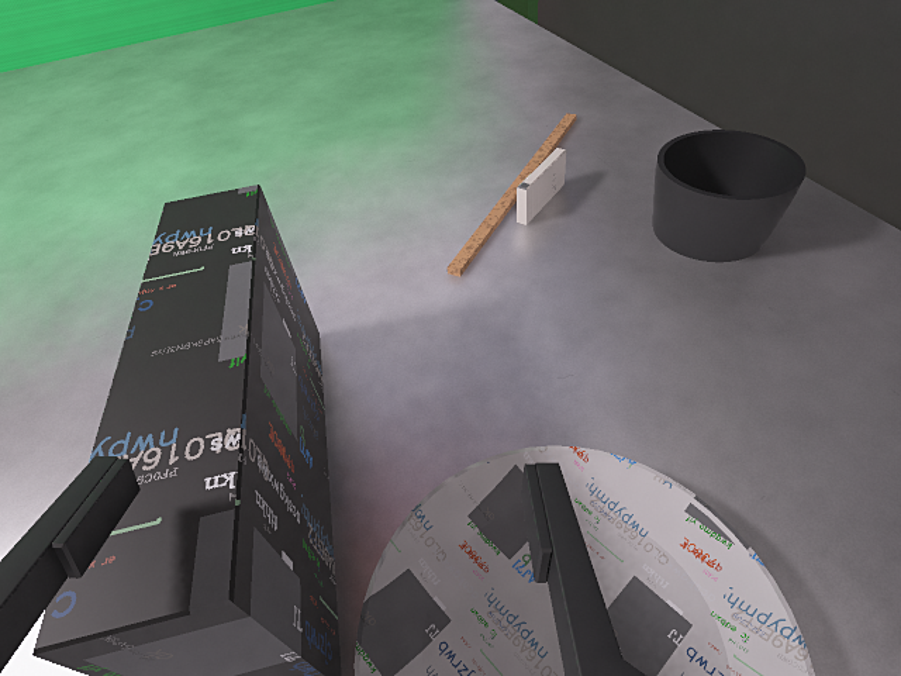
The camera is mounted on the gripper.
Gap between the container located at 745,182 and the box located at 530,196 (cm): 6
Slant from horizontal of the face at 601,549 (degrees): 0
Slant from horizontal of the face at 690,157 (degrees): 84
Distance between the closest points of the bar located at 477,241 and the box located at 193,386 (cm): 8
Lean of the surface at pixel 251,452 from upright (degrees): 0
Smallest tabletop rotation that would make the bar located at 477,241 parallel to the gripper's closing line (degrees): 62
